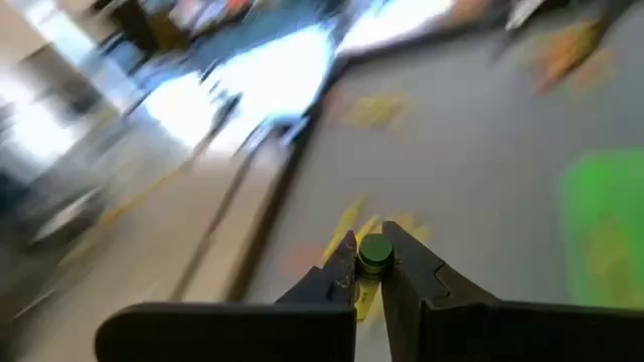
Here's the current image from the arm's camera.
(1) Could you estimate how far the spot at pixel (143,17) is from the camera (cm)?
Solution: 187.3
(2) Tell me how much more distant the spot at pixel (86,36) is than the spot at pixel (519,260). Use cm.
Solution: 273.0
(3) Along the camera's viewing axis, how much farther is the spot at pixel (552,37) than the spot at pixel (378,248) (cm)?
Solution: 34.7
(4) Find the depth of the spot at pixel (438,60). Use cm.
Solution: 51.7
(5) Depth reading at the spot at pixel (97,301) (cm)?
Solution: 189.4
